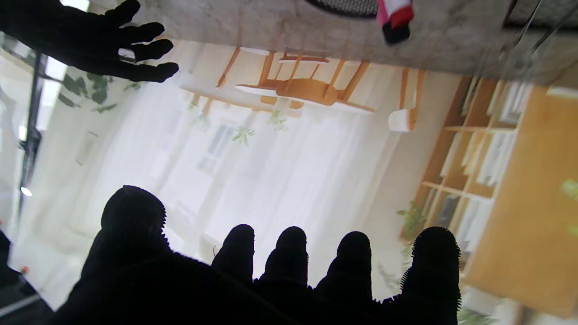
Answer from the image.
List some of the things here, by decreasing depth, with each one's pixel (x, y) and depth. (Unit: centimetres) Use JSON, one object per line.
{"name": "black metal stand", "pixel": [31, 144], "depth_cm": 99.2}
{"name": "pink and black object", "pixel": [394, 16], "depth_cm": 16.0}

